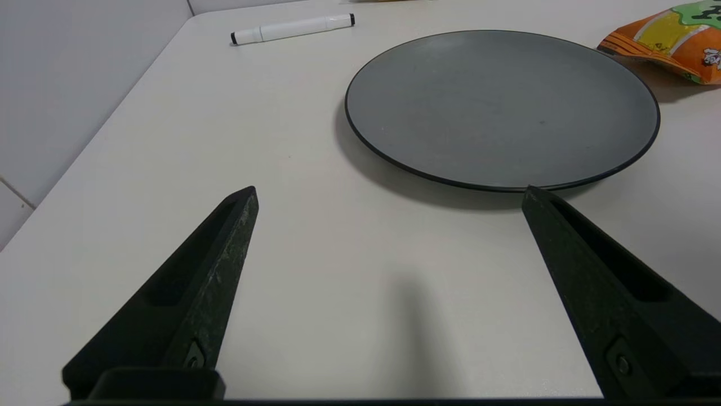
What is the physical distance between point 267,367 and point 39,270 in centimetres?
17.7

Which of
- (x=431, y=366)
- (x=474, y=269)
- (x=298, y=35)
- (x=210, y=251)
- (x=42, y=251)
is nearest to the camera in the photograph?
(x=210, y=251)

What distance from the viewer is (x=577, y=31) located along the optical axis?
0.387 m

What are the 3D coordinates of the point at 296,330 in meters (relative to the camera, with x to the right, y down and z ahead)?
(-0.031, 0.068, 0.189)

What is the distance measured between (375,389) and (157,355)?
127 mm

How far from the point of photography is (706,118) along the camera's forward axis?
10.51 inches

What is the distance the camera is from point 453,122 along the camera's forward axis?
11.20 inches

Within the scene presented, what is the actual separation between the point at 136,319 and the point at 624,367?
9.8 centimetres

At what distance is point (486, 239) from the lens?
8.44 inches

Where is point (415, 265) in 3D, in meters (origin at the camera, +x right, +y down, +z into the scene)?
(0.034, 0.037, 0.208)

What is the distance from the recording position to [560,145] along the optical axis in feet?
0.827

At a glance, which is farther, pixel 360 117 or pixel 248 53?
pixel 248 53

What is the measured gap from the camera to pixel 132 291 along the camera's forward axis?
21.6 centimetres

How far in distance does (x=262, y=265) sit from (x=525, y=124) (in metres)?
0.215

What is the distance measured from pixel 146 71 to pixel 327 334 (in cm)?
40.3

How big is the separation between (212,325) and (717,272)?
243mm

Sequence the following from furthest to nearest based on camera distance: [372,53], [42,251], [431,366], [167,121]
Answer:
[372,53]
[167,121]
[42,251]
[431,366]

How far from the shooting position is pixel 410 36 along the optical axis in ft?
1.379

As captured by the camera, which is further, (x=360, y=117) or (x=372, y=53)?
(x=372, y=53)

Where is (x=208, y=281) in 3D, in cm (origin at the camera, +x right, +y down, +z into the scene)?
(-3.3, 1.8, 8.0)

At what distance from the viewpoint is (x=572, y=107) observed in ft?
0.914

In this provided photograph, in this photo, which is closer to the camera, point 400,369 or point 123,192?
point 400,369

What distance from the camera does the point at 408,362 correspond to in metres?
0.172
